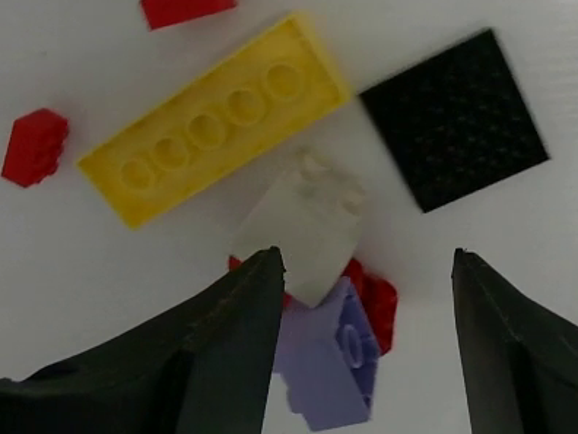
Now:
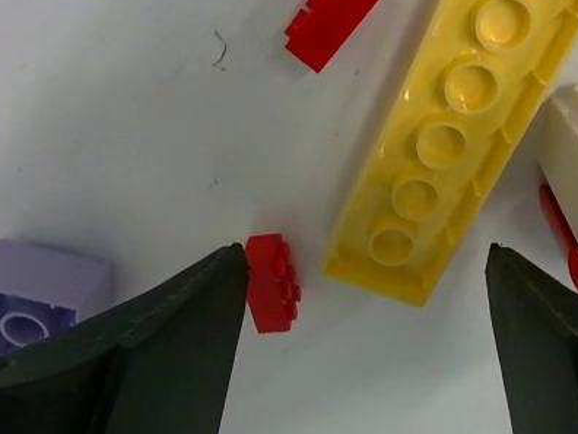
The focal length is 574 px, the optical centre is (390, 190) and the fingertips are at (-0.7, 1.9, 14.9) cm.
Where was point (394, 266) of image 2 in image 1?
[129, 191]
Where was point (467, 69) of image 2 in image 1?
[248, 93]
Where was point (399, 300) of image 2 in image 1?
[120, 216]
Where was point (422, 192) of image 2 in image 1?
[176, 151]
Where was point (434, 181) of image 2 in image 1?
[189, 150]
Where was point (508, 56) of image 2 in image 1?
[276, 102]
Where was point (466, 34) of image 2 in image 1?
[259, 72]
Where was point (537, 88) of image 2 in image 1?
[284, 132]
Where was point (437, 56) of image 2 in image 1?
[235, 73]
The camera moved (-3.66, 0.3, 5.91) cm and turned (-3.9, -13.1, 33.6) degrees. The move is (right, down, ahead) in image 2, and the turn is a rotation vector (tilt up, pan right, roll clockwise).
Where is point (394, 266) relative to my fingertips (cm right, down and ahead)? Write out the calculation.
In image 1: (129, 191)
Lens distortion: small
With the camera's turn undone = (129, 191) rotated by (3.9, 13.1, -33.6) degrees = (298, 253)
Disparity in x = 298 - 394 = -96 px
Pixels from centre = 298 - 390 = -92 px
Depth = (focal length * move right - pixels from centre * move ahead) / disparity = (574 * (-3.66) - (-92) * 5.91) / (-96) = (-2100.84 - (-543.72)) / (-96) = -1557.12 / (-96) = 16.2 cm
Right of the camera = (x - centre x) * depth / focal length = (394 - 390) * 16.2 / 574 = 0.1 cm
Down from the camera = (y - centre y) * depth / focal length = (266 - 190) * 16.2 / 574 = 2.1 cm
From the fingertips = (right, down, depth) - fingertips = (0.1, 2.1, 16.2) - (-0.7, 1.9, 14.9) = (0.8, 0.2, 1.3) cm
Between the fingers? maybe
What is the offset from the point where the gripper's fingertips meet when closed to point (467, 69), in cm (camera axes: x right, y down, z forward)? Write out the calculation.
In image 1: (248, 93)
Lens distortion: small
With the camera's turn undone = (248, 93) rotated by (3.9, 13.1, -33.6) degrees = (335, 115)
Disparity in x = 335 - 467 = -132 px
Pixels from centre = 335 - 390 = -55 px
Depth = (focal length * move right - pixels from centre * move ahead) / disparity = (574 * (-3.66) - (-55) * 5.91) / (-132) = (-2100.84 - (-325.05)) / (-132) = -1775.79 / (-132) = 13.5 cm
Right of the camera = (x - centre x) * depth / focal length = (467 - 390) * 13.5 / 574 = 1.8 cm
Down from the camera = (y - centre y) * depth / focal length = (69 - 190) * 13.5 / 574 = -2.8 cm
From the fingertips = (right, down, depth) - fingertips = (1.8, -2.8, 13.5) - (-0.7, 1.9, 14.9) = (2.5, -4.7, -1.4) cm
Between the fingers? no
